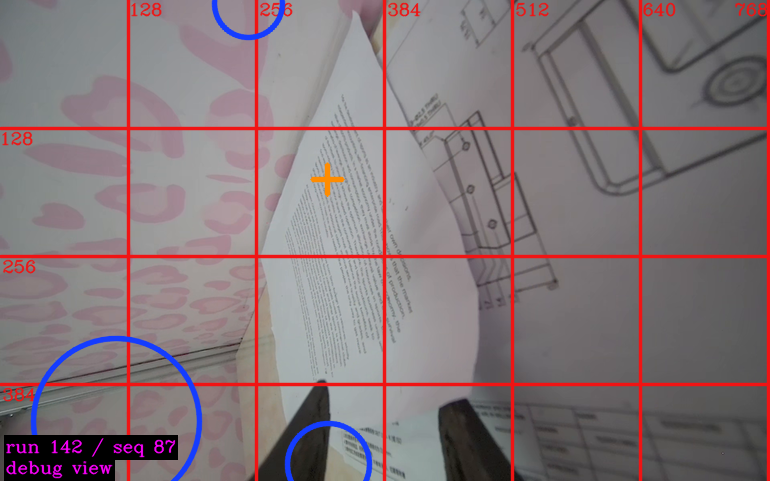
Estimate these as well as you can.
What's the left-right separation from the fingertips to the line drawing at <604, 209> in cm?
Right by 5.9cm.
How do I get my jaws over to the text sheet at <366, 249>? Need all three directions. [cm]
Left by 0.9cm, up by 1.0cm, forward by 8.1cm.
